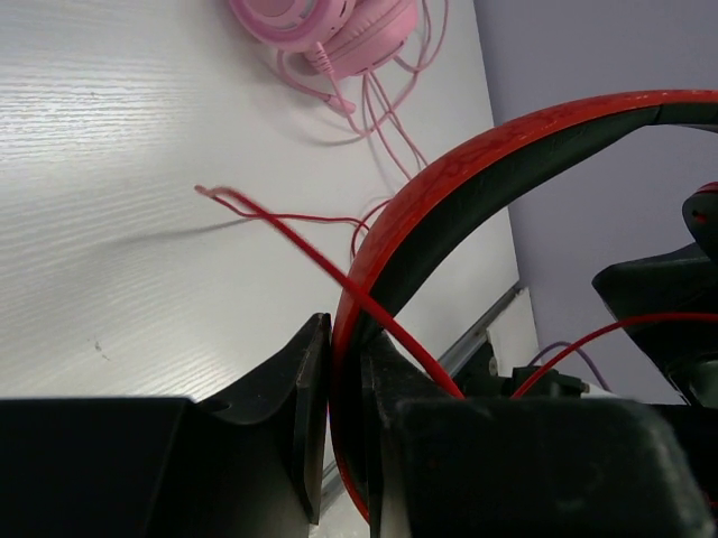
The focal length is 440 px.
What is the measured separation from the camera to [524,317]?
795 millimetres

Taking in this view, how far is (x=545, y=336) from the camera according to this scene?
0.827 meters

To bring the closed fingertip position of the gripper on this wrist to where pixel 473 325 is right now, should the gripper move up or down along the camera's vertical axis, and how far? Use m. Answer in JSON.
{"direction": "down", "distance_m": 0.059}

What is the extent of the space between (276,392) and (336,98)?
391 millimetres

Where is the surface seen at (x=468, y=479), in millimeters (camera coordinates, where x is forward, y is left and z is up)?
(30, -7, -14)

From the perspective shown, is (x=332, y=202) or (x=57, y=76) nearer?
(x=57, y=76)

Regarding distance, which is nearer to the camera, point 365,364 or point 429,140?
point 365,364

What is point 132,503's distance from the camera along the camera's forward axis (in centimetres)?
3.0

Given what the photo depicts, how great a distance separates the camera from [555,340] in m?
0.818

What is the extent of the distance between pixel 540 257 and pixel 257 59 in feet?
1.981

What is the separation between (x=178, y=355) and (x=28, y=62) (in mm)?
191

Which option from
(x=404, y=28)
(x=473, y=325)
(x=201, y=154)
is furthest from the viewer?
(x=473, y=325)

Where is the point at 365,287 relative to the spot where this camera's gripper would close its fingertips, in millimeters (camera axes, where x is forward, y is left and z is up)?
(-38, -7, 13)

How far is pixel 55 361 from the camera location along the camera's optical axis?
243 millimetres

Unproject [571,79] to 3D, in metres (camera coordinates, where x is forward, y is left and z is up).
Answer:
(0.660, -0.318, 0.298)

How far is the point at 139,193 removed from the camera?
282mm

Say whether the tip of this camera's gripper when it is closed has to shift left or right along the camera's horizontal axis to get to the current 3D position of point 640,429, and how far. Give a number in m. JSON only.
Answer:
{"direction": "right", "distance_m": 0.026}

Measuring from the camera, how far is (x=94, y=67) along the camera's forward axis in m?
0.263

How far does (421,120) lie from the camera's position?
0.554 meters

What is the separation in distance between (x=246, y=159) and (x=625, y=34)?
579mm

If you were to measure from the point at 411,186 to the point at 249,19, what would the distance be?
28.8 cm

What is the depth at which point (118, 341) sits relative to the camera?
0.268 m

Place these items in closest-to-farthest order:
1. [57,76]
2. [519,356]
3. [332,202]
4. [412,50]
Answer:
[57,76]
[332,202]
[412,50]
[519,356]

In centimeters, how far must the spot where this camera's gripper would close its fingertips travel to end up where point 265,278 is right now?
22.0

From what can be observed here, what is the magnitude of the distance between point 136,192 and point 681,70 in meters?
0.684

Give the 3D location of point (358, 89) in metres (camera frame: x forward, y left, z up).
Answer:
(0.460, 0.004, 0.196)

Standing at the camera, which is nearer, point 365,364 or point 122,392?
point 365,364
